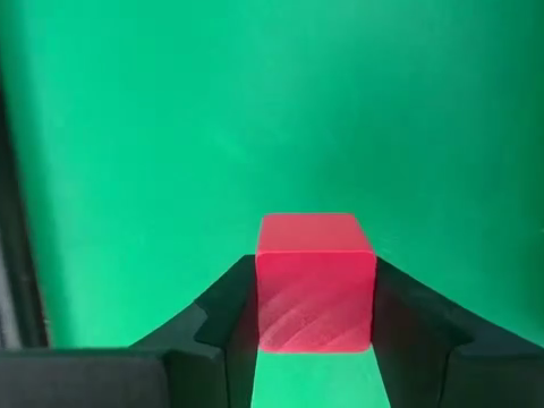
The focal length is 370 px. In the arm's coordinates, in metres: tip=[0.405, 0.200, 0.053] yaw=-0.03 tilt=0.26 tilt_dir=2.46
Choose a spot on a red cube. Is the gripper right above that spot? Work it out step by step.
Red cube: at (315, 282)
Where the gripper would land: (319, 271)
Offset right in the picture ≈ 0.002 m
Offset up in the picture ≈ 0.006 m (measured in the arm's xy plane; from this camera angle, the point appears below the landing spot)
Picture right, in the arm's axes = (cos(yaw), sin(yaw)) = (cos(-0.03), sin(-0.03)) = (1.000, -0.030)
Picture up, in the arm's axes = (-sin(yaw), cos(yaw)) = (0.030, 1.000)
Move = offset right · picture right + offset up · picture up = 0.002 · (1.000, -0.030) + 0.006 · (0.030, 1.000) = (0.002, 0.006) m
Target = tip + move = (0.405, 0.200) + (0.002, 0.006) = (0.407, 0.206) m
Distance to move = √(0.002² + 0.006²) = 0.006 m
Lined up (within 0.02 m)? 0.006 < 0.02, so yes
